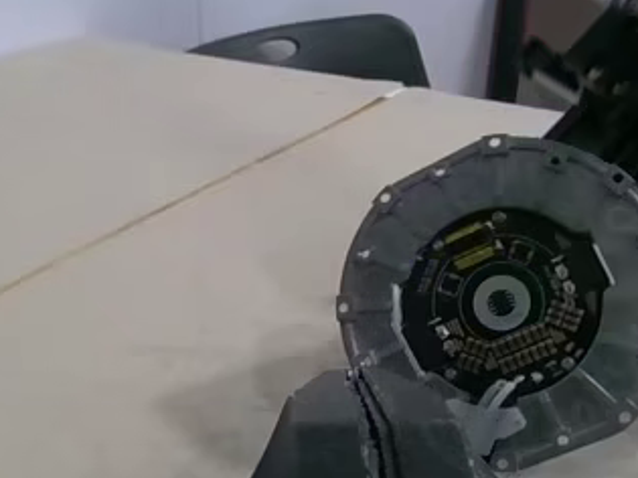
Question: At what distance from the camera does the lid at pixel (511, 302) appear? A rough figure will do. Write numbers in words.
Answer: one hundred eighty-nine millimetres

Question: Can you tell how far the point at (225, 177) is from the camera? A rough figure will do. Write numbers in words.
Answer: four hundred ninety-seven millimetres

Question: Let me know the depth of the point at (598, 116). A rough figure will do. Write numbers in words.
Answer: two hundred fourteen millimetres

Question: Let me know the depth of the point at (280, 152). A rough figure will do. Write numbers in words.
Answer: five hundred forty millimetres

